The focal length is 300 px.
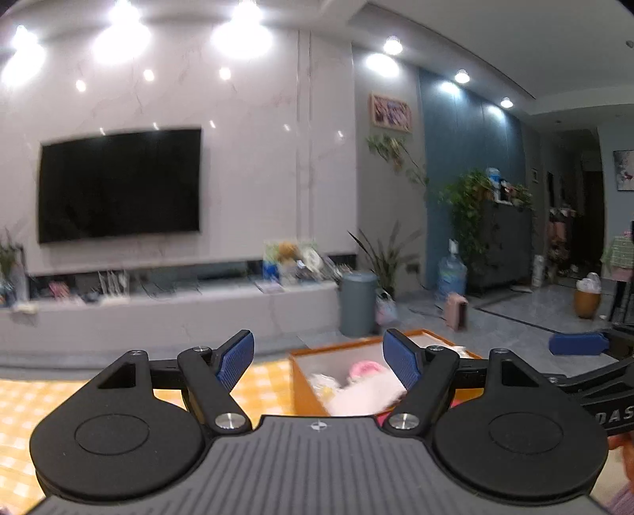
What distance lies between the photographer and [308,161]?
6.705 feet

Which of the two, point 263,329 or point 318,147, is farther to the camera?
point 318,147

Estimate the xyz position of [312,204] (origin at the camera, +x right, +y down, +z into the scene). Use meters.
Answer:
(-0.039, -0.435, 2.108)

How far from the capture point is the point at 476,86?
2508mm

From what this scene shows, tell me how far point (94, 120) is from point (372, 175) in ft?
7.079

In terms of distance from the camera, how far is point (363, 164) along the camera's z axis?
2.226m

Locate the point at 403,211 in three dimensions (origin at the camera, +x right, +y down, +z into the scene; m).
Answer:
(0.723, -0.453, 2.421)

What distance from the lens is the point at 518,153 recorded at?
2.999 m

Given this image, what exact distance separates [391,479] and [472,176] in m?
2.956

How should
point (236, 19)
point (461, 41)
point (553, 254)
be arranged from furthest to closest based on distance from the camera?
1. point (553, 254)
2. point (461, 41)
3. point (236, 19)

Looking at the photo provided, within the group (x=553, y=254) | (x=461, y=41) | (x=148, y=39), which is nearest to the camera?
(x=148, y=39)

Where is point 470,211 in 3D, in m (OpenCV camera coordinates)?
(1.403, -0.495, 2.447)

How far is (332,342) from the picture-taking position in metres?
1.798

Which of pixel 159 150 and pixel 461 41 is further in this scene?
pixel 461 41

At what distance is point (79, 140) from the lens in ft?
4.268

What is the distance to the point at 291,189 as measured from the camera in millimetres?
2031

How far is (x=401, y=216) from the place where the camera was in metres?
2.417

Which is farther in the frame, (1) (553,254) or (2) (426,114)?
(1) (553,254)

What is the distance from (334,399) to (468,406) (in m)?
0.377

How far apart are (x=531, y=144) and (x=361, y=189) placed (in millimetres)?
3056

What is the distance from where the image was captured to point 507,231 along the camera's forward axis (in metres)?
2.558

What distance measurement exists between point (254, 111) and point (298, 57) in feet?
1.995

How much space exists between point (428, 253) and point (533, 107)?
2622 millimetres
